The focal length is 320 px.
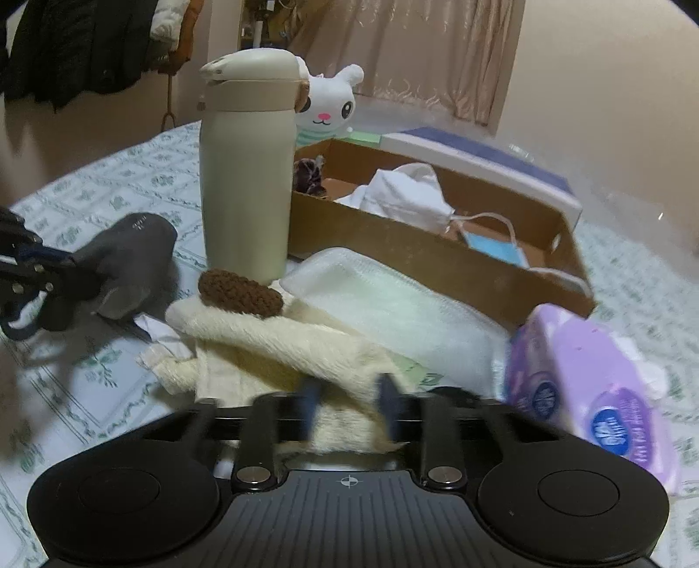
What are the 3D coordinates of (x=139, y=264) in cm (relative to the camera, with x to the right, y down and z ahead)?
(-13.7, -2.4, 18.1)

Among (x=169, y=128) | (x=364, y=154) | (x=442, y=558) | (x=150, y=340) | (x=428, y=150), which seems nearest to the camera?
(x=442, y=558)

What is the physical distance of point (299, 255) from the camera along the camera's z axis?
11.03 inches

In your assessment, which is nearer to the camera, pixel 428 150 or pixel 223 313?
pixel 223 313

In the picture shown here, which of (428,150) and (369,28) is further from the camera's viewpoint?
(369,28)

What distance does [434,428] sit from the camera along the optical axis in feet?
0.242

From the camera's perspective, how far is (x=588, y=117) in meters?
0.868

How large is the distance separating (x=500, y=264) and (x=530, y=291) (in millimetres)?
31

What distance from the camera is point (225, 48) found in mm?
1284

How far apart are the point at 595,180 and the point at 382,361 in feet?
4.654

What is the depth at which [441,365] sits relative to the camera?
186 mm

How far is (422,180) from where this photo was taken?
0.349m

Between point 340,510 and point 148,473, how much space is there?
0.127ft

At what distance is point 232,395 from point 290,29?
2342mm

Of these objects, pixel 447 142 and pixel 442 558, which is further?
pixel 447 142

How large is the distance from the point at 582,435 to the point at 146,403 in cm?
23.0

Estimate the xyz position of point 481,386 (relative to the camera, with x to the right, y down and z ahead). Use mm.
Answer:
(79, 50, 179)

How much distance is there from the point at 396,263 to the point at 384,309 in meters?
0.056

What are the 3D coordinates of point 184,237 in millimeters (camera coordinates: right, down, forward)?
(-167, -65, 297)

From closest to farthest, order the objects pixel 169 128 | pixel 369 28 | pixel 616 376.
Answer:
1. pixel 616 376
2. pixel 169 128
3. pixel 369 28

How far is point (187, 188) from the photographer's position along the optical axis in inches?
15.08

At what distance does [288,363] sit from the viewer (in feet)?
0.506

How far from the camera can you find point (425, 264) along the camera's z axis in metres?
0.238
